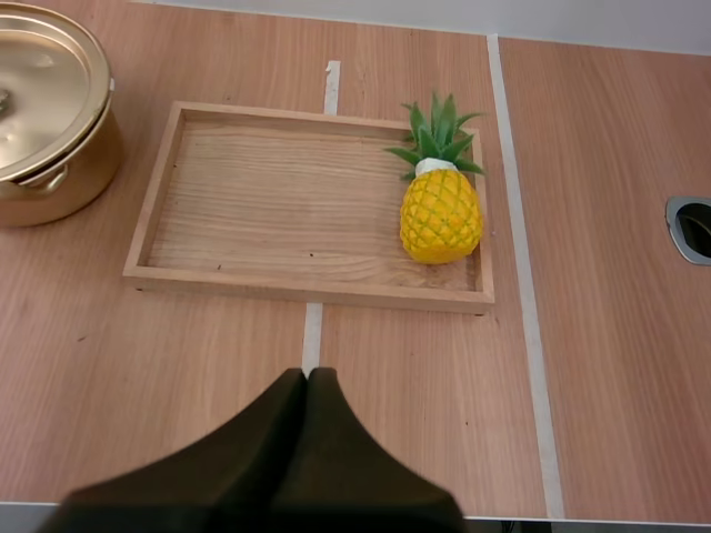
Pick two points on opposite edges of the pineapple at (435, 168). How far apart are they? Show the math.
True size ≈ 12.4 cm
Edges: (432, 103), (441, 263)
Size in the image = sqrt((441 - 432)^2 + (263 - 103)^2) = 160 px
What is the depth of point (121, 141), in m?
0.36
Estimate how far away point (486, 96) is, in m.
0.42
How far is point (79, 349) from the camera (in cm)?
29.4
